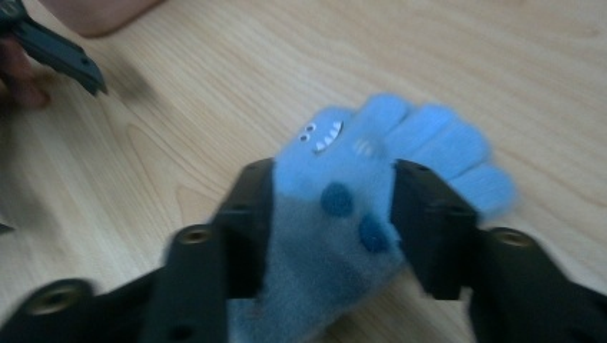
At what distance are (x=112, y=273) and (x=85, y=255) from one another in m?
0.020

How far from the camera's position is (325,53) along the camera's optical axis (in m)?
0.191

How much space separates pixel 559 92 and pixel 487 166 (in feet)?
0.246

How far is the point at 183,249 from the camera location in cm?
6.5

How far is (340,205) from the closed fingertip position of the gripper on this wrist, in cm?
1.4

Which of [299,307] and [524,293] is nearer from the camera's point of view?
[524,293]

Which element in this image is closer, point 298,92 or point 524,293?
point 524,293

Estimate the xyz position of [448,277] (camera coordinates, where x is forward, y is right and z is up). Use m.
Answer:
(0.074, 0.035, -0.026)

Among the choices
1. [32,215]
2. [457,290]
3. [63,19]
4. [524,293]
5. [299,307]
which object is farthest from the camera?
[63,19]

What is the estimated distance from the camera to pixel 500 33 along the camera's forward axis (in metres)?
0.181

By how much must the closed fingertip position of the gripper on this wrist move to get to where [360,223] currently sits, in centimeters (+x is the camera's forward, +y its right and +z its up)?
(0.5, 1.3, -1.3)

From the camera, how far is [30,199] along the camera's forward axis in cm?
17.2

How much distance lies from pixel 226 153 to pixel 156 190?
0.136ft

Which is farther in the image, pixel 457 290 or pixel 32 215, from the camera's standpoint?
pixel 32 215

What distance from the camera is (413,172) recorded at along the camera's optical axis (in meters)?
0.088

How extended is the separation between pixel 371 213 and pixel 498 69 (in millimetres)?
120

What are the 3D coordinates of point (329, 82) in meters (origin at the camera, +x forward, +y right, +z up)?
(0.181, 0.016, 0.052)

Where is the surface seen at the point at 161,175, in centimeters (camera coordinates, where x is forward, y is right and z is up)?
(16.8, -7.7, -0.2)

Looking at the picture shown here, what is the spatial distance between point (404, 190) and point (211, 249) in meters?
0.054

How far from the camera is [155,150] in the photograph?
0.175 metres

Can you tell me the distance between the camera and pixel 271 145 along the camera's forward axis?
0.548 feet

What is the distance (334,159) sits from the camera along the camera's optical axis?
134 mm

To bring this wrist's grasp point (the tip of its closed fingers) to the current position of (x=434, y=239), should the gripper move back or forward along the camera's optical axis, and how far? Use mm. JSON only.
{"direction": "back", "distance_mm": 41}

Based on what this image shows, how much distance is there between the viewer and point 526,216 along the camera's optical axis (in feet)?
0.439

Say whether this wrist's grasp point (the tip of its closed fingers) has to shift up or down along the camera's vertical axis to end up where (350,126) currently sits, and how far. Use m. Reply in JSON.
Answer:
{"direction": "up", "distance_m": 0.028}

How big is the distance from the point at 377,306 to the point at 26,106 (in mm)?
247

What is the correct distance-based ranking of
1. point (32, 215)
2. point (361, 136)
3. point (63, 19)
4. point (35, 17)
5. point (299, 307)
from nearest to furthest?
point (299, 307), point (361, 136), point (32, 215), point (63, 19), point (35, 17)
